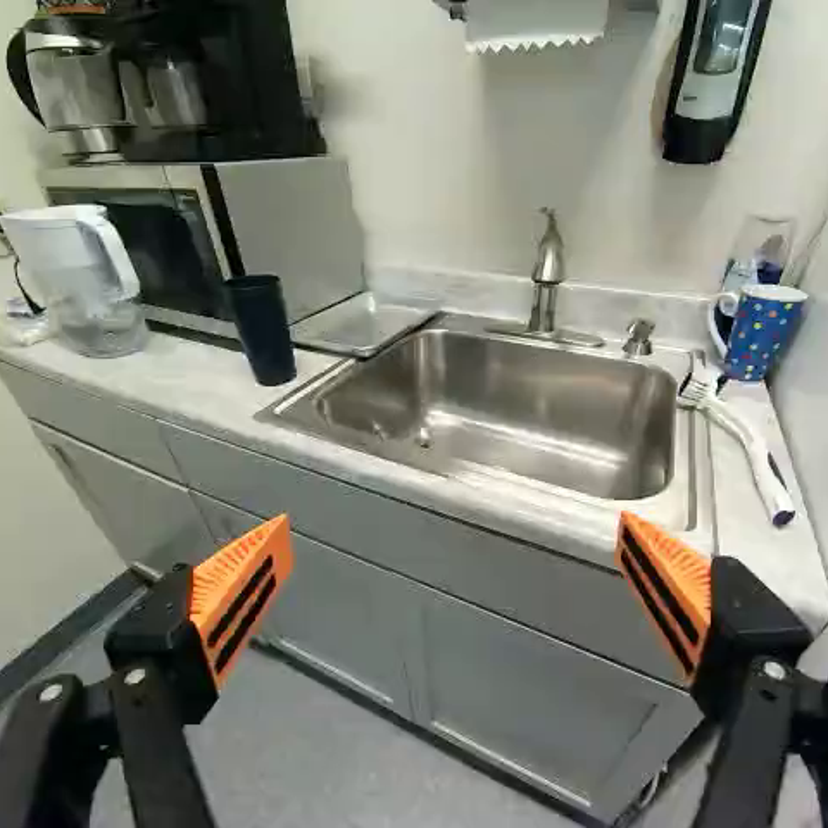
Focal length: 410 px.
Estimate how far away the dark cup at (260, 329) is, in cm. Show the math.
True span ≈ 7.3 cm
Edges: (240, 336), (286, 321)
Apparent span = √((286 - 240)² + (336 - 321)²) = 48 px
Depth = focal length · true span / apparent span = 410 · 7.3 / 48 = 62.4 cm
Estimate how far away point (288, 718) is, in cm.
97.7
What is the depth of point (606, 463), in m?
0.81
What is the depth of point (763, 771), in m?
0.08
